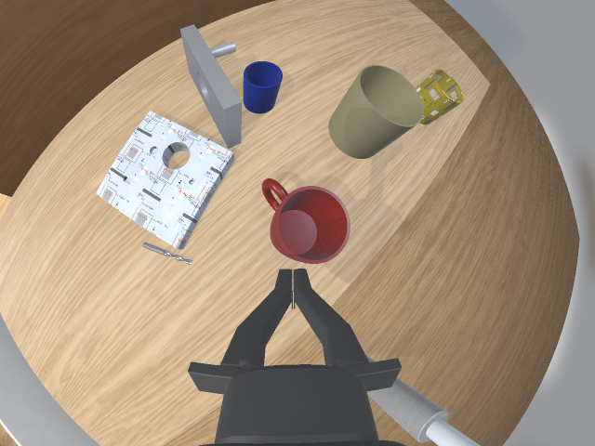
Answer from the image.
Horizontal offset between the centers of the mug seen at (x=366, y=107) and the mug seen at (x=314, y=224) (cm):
19.0
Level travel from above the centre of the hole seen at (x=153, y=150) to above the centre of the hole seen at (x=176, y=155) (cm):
3.4
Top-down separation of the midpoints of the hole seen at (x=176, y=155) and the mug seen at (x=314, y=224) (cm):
18.0
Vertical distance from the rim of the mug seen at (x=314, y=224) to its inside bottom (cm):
8.6
